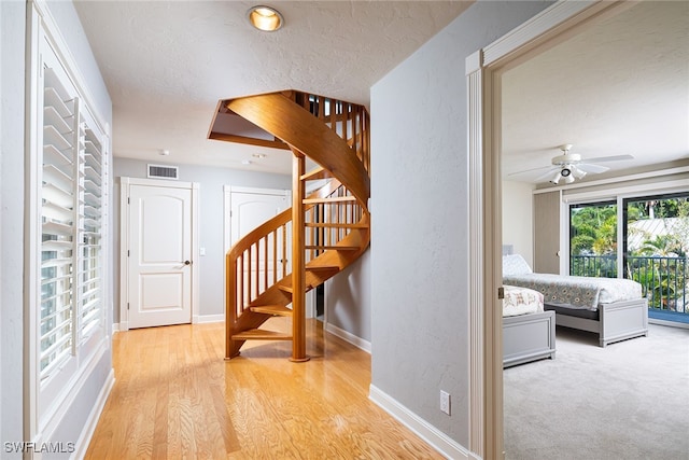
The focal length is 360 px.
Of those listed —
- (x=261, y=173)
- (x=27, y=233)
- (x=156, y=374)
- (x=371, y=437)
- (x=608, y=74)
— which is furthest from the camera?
(x=261, y=173)

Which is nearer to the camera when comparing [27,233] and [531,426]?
[27,233]

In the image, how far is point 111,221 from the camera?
2973 mm

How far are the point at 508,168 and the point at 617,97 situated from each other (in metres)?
2.80

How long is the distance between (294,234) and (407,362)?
1.79m

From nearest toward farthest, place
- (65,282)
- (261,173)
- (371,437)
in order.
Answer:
1. (65,282)
2. (371,437)
3. (261,173)

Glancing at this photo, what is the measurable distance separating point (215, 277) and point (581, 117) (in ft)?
16.6

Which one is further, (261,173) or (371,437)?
(261,173)

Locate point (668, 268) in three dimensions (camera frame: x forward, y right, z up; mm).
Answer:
(5480, 4962, -594)

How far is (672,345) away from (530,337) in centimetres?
211

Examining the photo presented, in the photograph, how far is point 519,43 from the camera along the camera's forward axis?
1.57m

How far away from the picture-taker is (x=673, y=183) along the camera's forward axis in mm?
5152

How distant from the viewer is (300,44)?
216cm

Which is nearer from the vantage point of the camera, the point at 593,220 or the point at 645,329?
the point at 645,329

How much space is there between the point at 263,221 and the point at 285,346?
91.6 inches

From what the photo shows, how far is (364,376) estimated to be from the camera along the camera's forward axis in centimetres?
316

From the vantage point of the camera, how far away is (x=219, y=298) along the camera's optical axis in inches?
215

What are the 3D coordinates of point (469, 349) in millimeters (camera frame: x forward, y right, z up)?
(1788, 628, -598)

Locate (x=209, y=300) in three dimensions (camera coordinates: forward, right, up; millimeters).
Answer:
(5402, -2043, -1058)

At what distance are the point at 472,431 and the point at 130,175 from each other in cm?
517

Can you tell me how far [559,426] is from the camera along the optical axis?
2320 mm

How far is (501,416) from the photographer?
173 centimetres

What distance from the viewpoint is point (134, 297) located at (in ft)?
16.3
